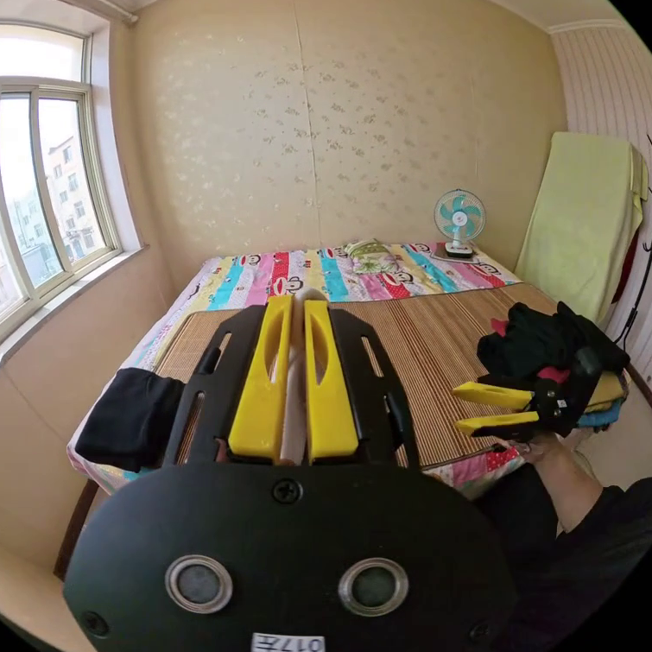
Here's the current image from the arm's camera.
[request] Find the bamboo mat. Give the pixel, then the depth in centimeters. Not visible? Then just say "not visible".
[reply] (433, 337), 95 cm
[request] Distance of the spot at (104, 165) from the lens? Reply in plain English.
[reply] Depth: 100 cm.
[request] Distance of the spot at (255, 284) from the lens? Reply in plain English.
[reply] The camera is 142 cm from the spot at (255, 284).
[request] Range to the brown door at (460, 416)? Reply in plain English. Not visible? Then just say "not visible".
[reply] not visible
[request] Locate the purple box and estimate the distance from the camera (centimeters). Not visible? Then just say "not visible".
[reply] not visible
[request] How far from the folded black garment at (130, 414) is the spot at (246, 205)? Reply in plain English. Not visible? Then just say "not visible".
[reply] I get 162 cm.
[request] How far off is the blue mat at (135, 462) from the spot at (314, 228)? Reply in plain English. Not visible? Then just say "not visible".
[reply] not visible
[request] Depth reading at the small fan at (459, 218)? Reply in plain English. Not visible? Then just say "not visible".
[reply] 145 cm or so.
